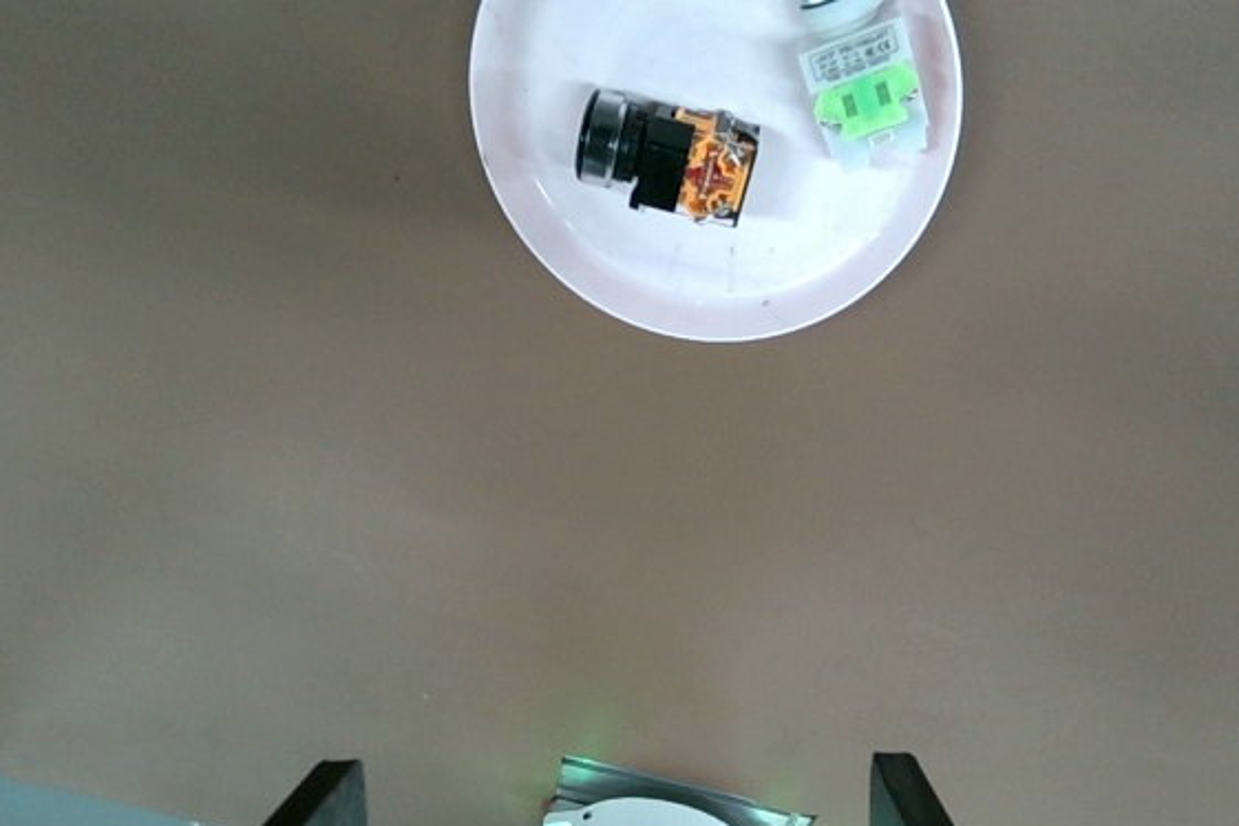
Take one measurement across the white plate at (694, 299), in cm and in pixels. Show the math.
Real size ≈ 18.6 cm
Opposite edges: (473, 126), (959, 126)
Size in the image = 959 − 473 = 486 px
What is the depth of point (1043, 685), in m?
0.513
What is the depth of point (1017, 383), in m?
0.391
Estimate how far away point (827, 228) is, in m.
0.359
